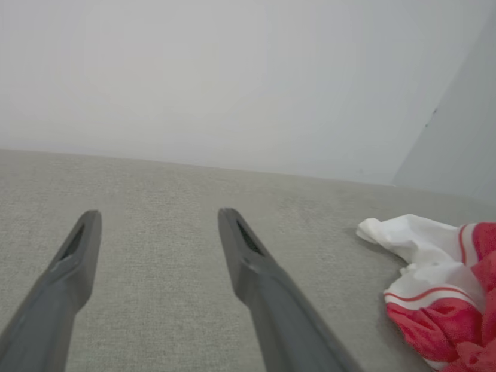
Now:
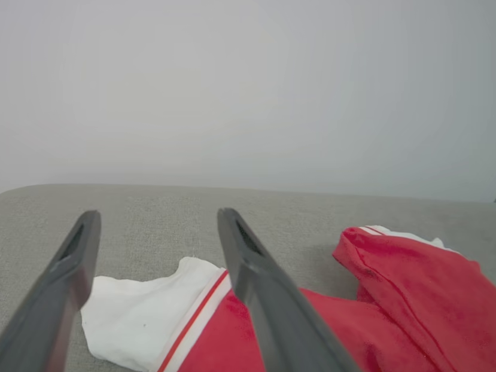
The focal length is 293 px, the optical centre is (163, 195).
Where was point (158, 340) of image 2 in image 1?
hidden
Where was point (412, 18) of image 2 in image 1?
[321, 15]
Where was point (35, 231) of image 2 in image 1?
out of view
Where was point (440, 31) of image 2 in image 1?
[343, 30]
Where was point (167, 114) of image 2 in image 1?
[96, 84]
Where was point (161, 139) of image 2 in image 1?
[89, 110]
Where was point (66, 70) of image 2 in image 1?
out of view
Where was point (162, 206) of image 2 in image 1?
[83, 169]
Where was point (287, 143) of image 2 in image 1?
[211, 123]
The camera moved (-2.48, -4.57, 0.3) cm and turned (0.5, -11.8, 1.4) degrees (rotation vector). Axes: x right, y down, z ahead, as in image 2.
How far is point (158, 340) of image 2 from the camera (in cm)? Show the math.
Same point in image 1: hidden, so can't triangulate
Depth by eye ≈ 21.4 cm
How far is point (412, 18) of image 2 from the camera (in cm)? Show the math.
Same point in image 1: (321, 15)
Lens distortion: too large to triangulate
Depth by eye ≈ 45.6 cm
